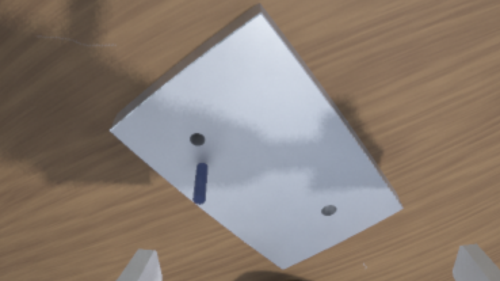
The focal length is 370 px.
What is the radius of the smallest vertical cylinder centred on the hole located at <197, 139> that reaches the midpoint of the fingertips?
45 millimetres
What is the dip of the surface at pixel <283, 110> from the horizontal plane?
0 degrees
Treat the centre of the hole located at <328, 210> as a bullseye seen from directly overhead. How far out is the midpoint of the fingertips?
34 millimetres
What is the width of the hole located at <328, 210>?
8 millimetres
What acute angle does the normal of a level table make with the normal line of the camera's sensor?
36 degrees
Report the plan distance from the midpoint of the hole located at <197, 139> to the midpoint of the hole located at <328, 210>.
76 millimetres
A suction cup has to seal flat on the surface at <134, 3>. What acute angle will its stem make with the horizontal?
90 degrees
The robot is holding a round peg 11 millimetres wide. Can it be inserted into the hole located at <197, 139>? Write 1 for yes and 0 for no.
0
